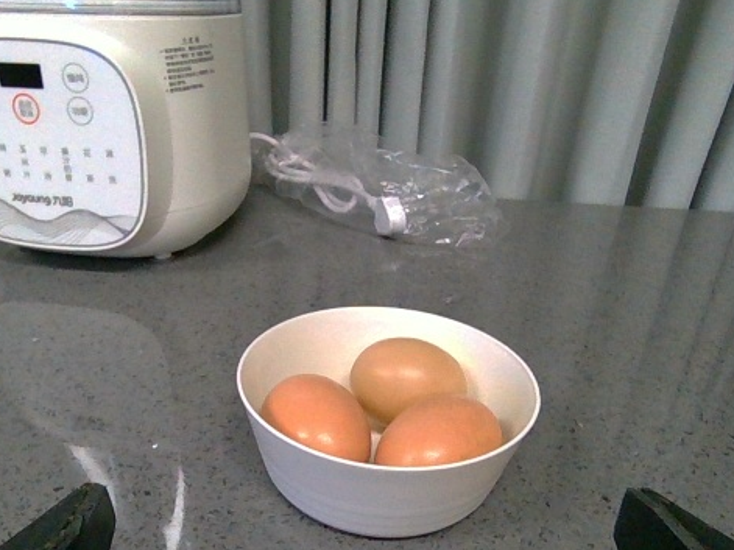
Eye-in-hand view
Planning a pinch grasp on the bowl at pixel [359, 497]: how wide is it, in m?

~0.106 m

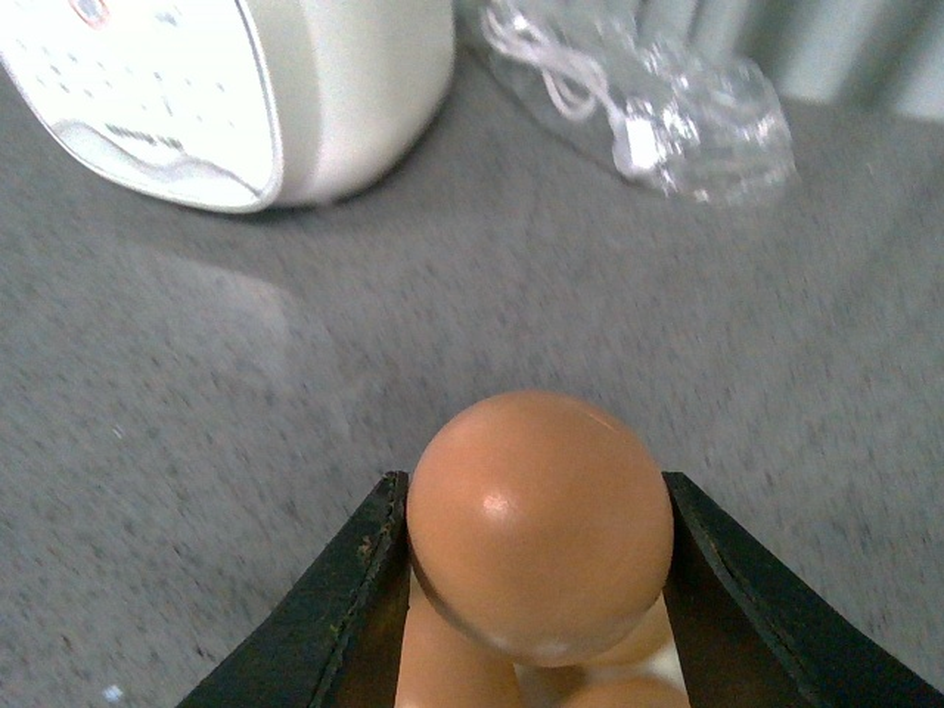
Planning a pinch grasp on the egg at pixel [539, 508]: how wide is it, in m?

~0.040 m

